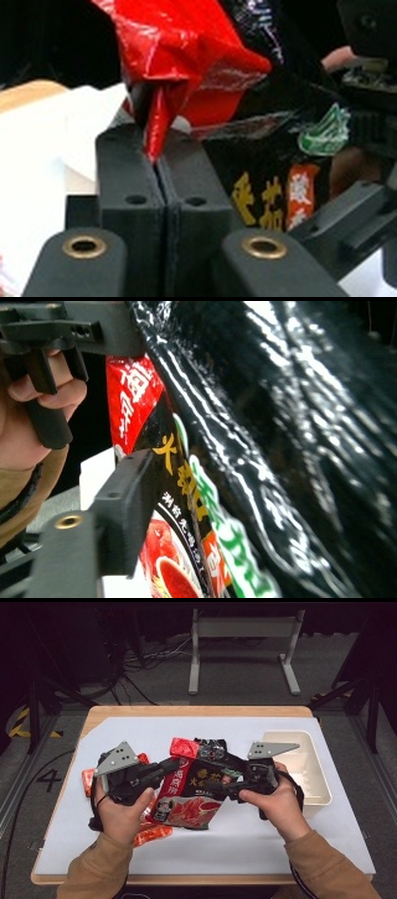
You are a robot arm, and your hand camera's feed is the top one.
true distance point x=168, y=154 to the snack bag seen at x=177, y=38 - 2 cm
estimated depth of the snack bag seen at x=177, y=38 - 10 cm
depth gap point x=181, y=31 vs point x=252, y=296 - 4 cm
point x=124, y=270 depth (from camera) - 7 cm
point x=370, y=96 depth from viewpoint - 22 cm
